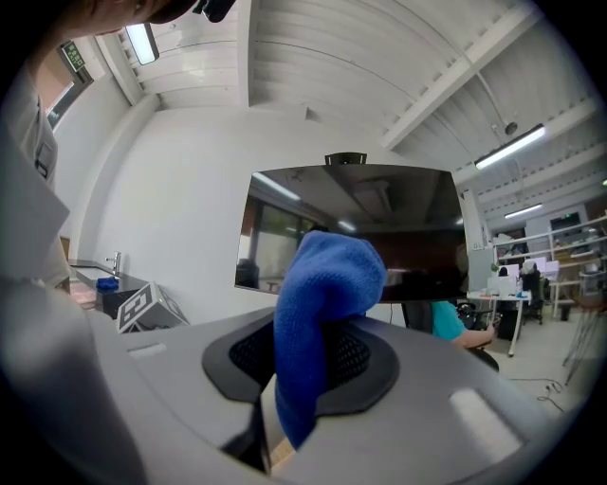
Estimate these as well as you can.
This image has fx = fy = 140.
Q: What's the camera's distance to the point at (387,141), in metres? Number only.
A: 1.565
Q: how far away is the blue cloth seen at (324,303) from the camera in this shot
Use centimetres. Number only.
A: 7.3
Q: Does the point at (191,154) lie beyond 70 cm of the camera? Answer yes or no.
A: Yes
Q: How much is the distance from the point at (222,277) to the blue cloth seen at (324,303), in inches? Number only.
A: 47.0
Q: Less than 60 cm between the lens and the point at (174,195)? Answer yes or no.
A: No
